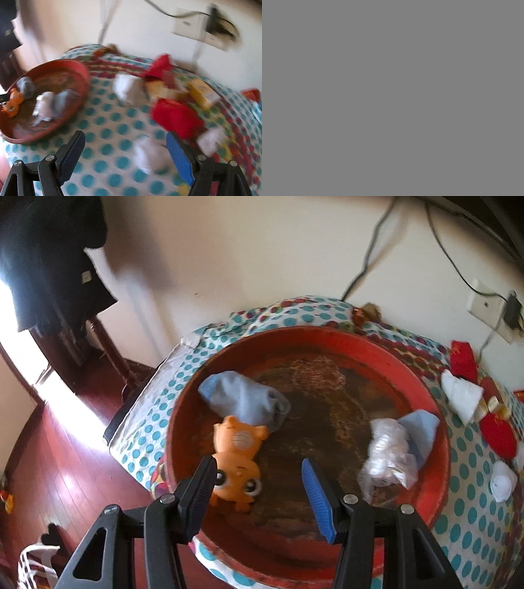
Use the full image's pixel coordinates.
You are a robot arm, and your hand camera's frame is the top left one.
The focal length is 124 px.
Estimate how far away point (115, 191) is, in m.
0.155
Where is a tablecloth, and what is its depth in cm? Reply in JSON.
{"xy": [105, 123], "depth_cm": 24.8}
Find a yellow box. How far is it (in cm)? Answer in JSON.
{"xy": [202, 91], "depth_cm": 26.3}
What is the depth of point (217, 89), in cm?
30.9
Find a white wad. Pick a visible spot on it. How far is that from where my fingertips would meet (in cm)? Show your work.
Where the fingertips would meet: at (126, 133), depth ≈ 12.9 cm
White wad: at (128, 91), depth ≈ 25.0 cm
Forward = object depth − fingertip depth = 25.0 − 12.9 = 12.1 cm
Right of the fingertips ≈ 0.4 cm
Down from the fingertips ≈ -5.2 cm
Straight-line distance = √(forward² + right² + down²) = √(12.1² + 0.4² + (-5.2)²) = 13.2 cm
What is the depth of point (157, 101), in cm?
25.0
